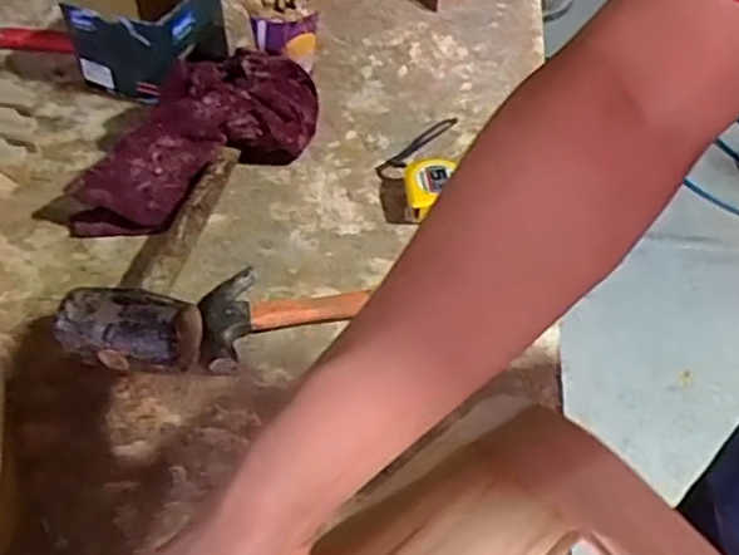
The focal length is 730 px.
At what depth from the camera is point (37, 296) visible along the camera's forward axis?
66.7 cm

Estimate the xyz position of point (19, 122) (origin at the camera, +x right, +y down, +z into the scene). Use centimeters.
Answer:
(-38.0, -16.8, 79.0)

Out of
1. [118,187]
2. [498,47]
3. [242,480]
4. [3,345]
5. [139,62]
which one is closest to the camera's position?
[242,480]

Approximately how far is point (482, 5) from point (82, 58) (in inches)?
22.20

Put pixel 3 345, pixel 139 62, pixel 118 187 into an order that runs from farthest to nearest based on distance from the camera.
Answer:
pixel 139 62, pixel 118 187, pixel 3 345

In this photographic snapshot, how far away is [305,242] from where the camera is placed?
739 millimetres

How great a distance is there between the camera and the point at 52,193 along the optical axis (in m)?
0.75

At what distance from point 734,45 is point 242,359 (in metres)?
0.46

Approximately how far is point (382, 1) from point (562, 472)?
846 millimetres

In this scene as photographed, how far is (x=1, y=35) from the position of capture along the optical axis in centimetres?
89.3

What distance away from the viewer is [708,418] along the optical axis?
151.0 centimetres

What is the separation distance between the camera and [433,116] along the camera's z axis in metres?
0.89

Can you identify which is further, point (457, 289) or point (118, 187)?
point (118, 187)

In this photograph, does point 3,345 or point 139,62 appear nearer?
point 3,345

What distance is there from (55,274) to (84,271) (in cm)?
2.6

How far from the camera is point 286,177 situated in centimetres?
80.4

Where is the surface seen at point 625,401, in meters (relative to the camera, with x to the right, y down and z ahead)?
(0.538, 0.260, 1.526)

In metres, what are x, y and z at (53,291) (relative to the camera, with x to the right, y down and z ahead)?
(-0.293, 0.013, 0.674)

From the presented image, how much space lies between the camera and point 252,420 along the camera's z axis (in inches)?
23.72

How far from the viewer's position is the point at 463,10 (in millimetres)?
1053

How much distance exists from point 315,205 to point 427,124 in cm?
19.6

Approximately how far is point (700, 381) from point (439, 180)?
107.9 cm

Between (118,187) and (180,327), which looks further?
(118,187)
